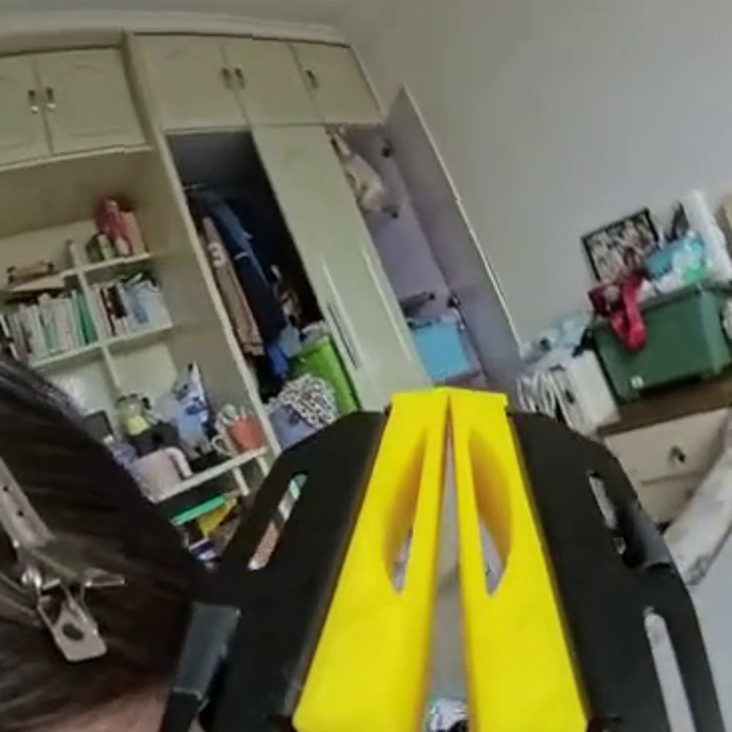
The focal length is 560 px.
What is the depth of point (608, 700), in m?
0.06
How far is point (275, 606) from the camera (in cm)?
7.3
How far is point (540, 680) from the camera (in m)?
0.07
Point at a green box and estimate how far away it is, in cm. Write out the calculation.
Pixel: (682, 329)
Opposite edges: (651, 302), (678, 384)
Span in pixels = √((678 - 651)² + (384 - 302)²) = 86 px
True span ≈ 44.5 cm
Depth = focal length × true span / span in pixels = 560 × 44.5 / 86 = 289.8 cm
